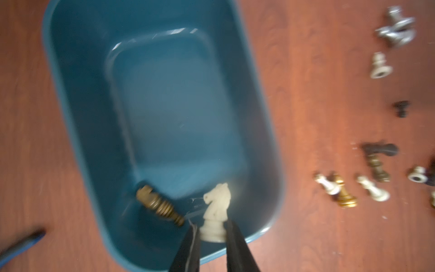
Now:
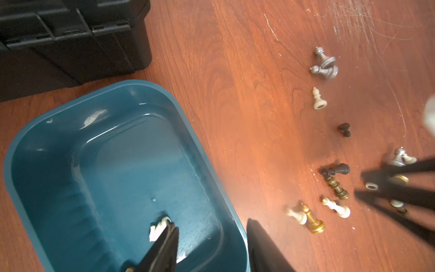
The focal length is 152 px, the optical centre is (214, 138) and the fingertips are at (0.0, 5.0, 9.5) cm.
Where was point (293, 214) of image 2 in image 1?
[323, 182]
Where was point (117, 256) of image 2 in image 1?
[134, 172]
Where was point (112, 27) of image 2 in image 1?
out of view
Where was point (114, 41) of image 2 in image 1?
out of view
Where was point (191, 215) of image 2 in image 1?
[217, 152]
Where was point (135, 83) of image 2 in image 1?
out of view
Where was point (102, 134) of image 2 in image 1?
[140, 41]
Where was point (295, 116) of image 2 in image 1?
[347, 80]
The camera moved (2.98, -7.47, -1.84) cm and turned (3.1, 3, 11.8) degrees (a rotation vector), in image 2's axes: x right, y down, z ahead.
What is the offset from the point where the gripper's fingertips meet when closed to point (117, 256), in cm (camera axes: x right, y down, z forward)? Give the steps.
In image 1: (134, 172)
Lens distortion: small, but non-square pixels can throw off triangulation
Estimated depth ≈ 19.1 cm
Right of the camera ≈ -12.3 cm
Down from the camera ≈ 13.9 cm
From the fingertips = (right, down, depth) - fingertips = (-12.3, 13.9, 19.1) - (0.0, 5.0, 9.5) = (-12.3, 8.9, 9.6) cm
Would closing now pinch that exact spot? no
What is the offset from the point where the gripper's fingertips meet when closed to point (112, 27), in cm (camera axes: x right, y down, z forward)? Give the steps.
In image 1: out of view, so can't triangulate
Estimated depth ≈ 13.2 cm
Right of the camera ≈ -8.9 cm
Down from the camera ≈ -9.0 cm
From the fingertips = (right, down, depth) - fingertips = (-8.9, -9.0, 13.2) - (0.0, 5.0, 9.5) = (-8.9, -14.0, 3.7) cm
Would closing now pinch that exact spot? no
